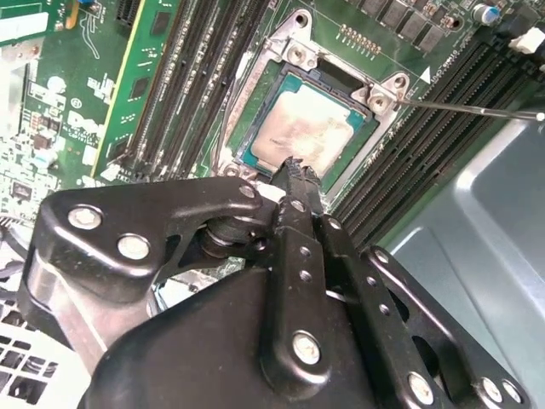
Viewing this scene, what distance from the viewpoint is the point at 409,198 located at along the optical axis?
0.201 meters

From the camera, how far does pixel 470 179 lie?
18.7cm

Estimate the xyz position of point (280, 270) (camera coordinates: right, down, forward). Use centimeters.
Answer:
(0.2, 1.6, 8.0)

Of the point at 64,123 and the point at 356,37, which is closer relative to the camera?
the point at 356,37

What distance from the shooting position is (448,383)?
3.46 inches

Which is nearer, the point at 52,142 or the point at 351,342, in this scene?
the point at 351,342

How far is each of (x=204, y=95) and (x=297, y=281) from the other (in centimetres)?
12.0

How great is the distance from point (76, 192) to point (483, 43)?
17.3 centimetres

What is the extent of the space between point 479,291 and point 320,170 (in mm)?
95

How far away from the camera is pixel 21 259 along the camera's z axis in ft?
0.755

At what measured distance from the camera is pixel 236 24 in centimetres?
15.0

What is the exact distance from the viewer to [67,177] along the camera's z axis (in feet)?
0.653

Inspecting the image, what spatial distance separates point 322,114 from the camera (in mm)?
166

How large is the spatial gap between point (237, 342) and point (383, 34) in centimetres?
14.7

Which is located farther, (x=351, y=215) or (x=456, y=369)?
(x=351, y=215)

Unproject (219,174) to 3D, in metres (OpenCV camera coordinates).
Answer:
(-0.029, -0.016, 0.188)

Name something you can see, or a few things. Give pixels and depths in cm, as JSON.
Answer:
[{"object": "cpu", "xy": [311, 128], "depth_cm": 17.0}]

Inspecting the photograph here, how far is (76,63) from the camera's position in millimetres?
162
